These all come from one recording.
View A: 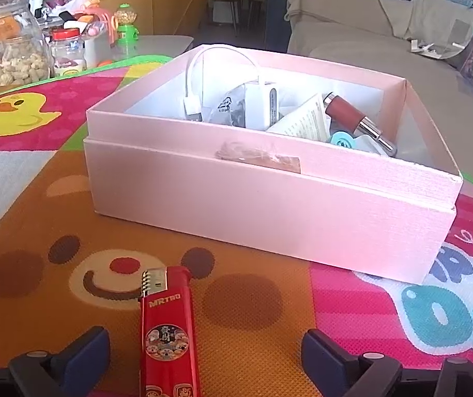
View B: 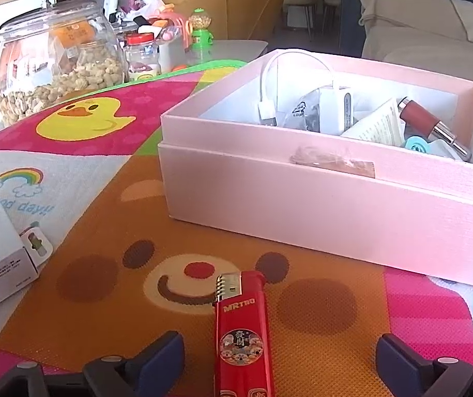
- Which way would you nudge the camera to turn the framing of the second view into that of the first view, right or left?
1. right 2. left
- 1. right
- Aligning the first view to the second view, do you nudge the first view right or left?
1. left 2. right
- 2. right
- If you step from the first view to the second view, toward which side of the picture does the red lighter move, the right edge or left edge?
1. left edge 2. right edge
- 2. right edge
